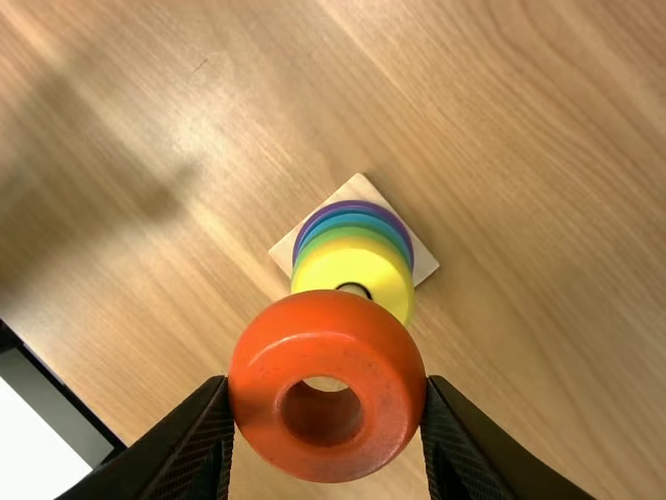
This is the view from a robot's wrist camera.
Seen from the camera, point (645, 308) lies at a depth of 0.286 m.
The depth of point (531, 324) is 0.293 m.
Point (141, 177) sits 0.296 m from the camera.
The segment joining point (90, 327) and point (266, 328) has a length of 0.291 m.
The camera is separated from point (148, 225) by 0.300 m.
The range from the camera to point (419, 320) is 0.298 m.
Of point (90, 327) and point (266, 328), nearest the camera position is point (266, 328).
The distance from point (531, 324) to point (141, 177) is 0.305 m.
